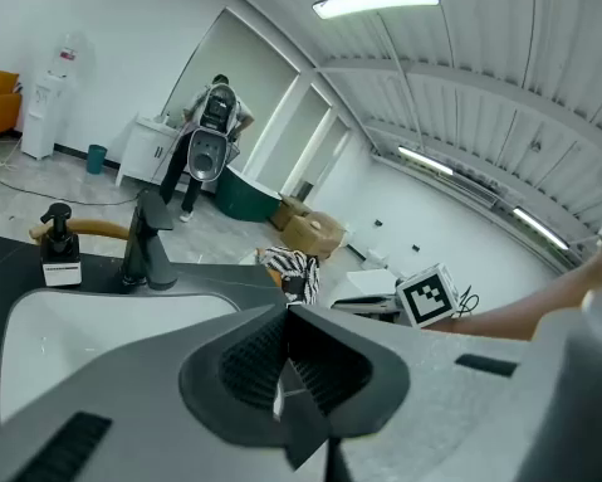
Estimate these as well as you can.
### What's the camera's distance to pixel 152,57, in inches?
44.8 in

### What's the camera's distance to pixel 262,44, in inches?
70.5 in

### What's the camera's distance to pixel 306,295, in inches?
53.9 in

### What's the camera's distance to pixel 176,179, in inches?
61.1 in

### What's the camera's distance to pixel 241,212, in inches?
101.1 in

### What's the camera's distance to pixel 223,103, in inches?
53.0 in

